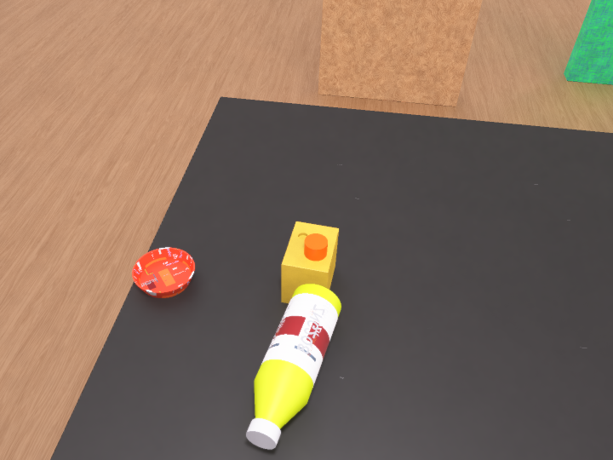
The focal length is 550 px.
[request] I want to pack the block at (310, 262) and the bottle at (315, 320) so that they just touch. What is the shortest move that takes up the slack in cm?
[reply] 0.9 cm
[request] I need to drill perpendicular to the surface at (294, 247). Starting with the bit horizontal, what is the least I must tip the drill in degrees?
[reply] 90°
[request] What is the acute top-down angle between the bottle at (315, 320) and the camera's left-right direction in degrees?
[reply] 72°
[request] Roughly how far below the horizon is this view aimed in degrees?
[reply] 43°
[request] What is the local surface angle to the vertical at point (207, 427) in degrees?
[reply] 90°
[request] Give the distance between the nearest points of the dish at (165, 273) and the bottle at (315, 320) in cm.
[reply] 12.8 cm
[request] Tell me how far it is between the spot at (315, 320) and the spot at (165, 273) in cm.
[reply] 21.8 cm
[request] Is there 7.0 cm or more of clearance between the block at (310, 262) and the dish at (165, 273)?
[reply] yes
